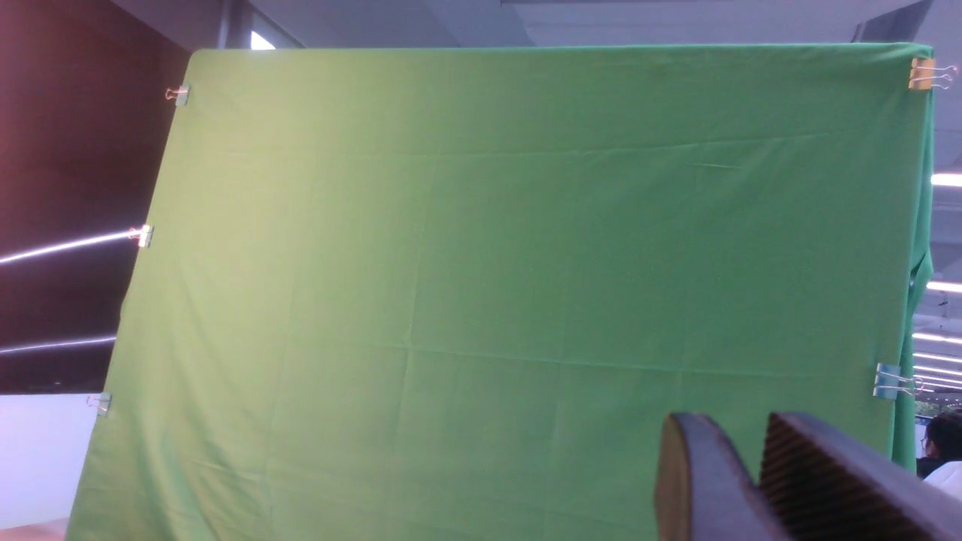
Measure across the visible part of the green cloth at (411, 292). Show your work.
Actual span ~ 104.8 cm
Edges: (127, 292), (923, 292)
Span in pixels = 923 - 127 = 796 px
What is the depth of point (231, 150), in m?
1.018
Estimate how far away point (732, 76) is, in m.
0.739
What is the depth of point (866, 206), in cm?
66.2
